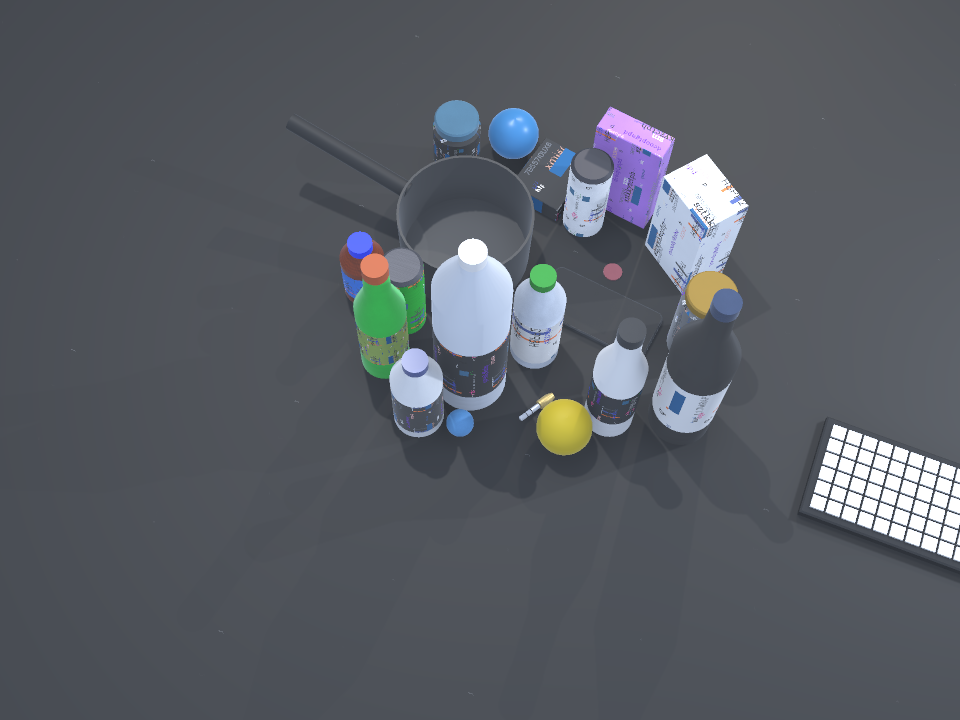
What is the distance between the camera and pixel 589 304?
155.5 centimetres

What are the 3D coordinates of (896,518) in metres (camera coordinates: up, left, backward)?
(-0.185, -0.486, -1.433)

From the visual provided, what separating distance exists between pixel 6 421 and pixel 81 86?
499mm

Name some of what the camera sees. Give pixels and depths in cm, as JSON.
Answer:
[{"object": "ball", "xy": [564, 427], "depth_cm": 142.4}, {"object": "box", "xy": [695, 221], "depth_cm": 143.9}]

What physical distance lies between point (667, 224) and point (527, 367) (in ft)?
0.808

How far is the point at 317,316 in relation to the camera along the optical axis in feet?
5.088

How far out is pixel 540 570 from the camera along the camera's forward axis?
1.417 m

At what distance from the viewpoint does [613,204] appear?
1603 mm

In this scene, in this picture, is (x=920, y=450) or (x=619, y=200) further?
(x=619, y=200)

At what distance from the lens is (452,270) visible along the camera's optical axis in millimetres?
1267

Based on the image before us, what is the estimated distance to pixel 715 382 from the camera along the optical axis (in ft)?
4.324

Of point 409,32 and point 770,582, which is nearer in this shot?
point 770,582

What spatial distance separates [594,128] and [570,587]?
2.098 feet

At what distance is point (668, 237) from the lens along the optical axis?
1.526 meters

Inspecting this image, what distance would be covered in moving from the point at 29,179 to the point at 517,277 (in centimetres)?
66.4

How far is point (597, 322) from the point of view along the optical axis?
154.4cm

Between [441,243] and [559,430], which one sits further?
[441,243]

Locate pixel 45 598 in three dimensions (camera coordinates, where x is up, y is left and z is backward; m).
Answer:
(-0.271, 0.493, -1.394)
